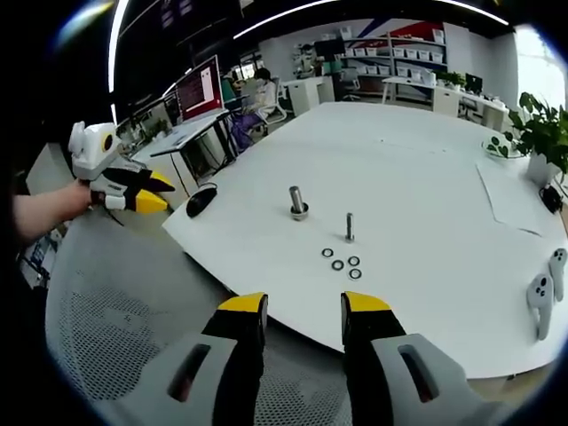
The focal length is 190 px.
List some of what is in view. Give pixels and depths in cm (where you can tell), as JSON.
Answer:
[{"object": "white table", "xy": [426, 186], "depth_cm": 35.5}, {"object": "threaded stud", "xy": [349, 228], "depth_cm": 28.8}, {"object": "mesh chair", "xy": [115, 346]}]

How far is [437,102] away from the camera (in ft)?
5.943

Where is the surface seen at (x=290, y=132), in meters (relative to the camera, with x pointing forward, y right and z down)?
(0.754, -0.025, -0.341)

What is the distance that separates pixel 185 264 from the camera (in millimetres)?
352

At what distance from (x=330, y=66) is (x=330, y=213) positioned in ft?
14.349

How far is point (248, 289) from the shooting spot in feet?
0.916

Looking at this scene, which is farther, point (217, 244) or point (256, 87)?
point (256, 87)

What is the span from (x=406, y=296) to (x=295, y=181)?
1.183 feet

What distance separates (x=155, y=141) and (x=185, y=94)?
255.4 centimetres

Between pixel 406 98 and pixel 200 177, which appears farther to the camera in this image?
pixel 406 98

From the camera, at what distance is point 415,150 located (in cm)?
47.3

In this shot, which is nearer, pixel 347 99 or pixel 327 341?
pixel 327 341

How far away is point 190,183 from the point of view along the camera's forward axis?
6.462 feet

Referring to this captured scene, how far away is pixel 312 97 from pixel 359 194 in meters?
3.716

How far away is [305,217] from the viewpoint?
1.204 ft

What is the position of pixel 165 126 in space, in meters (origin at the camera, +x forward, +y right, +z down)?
(2.407, -2.265, -1.484)

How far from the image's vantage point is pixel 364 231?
314mm

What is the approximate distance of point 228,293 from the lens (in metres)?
0.288
